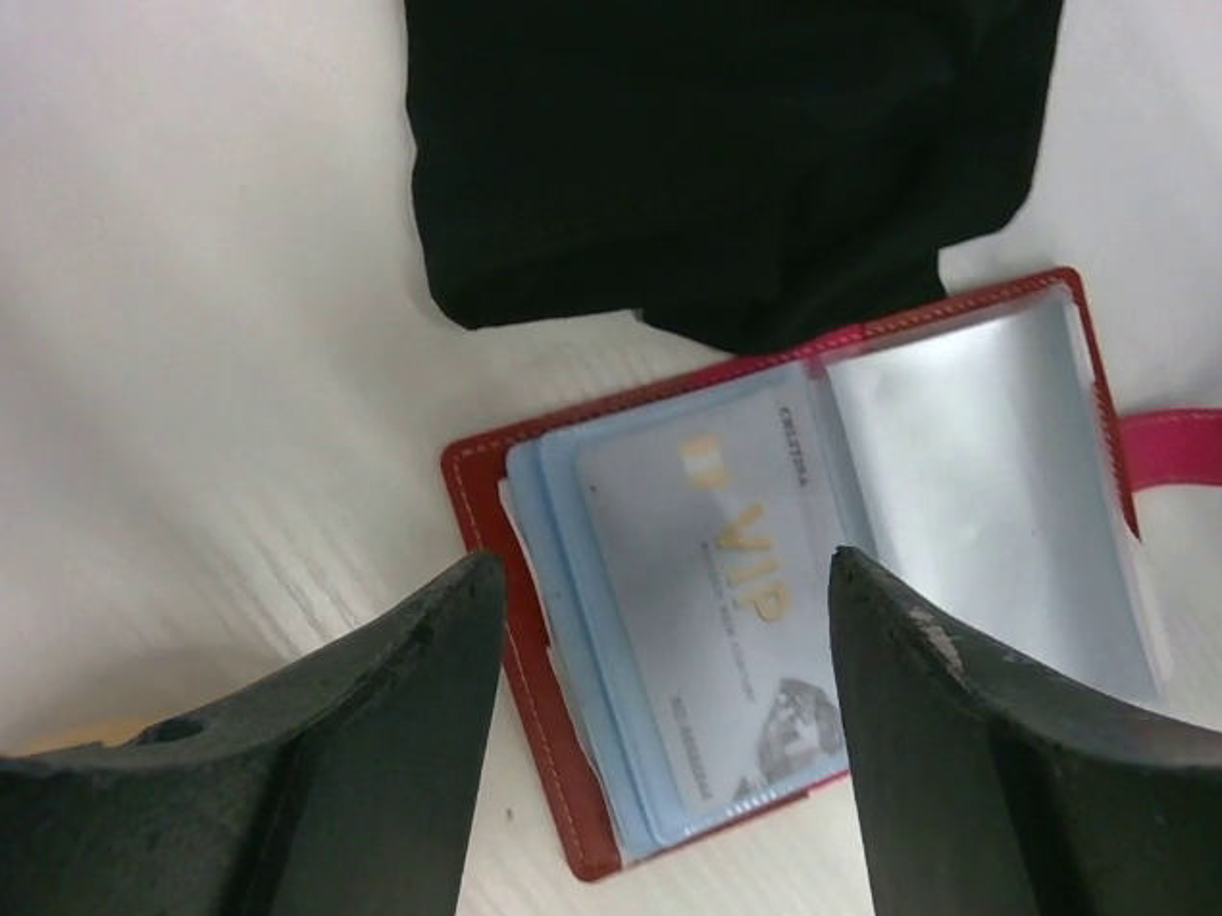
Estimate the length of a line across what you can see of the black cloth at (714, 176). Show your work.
Real size: about 14.2 cm
Edges: (414, 176), (1030, 176)
Size in pixels = 1030 - 414 = 616 px
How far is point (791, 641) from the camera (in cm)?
19.2
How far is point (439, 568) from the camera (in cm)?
18.0
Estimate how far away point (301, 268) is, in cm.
17.1
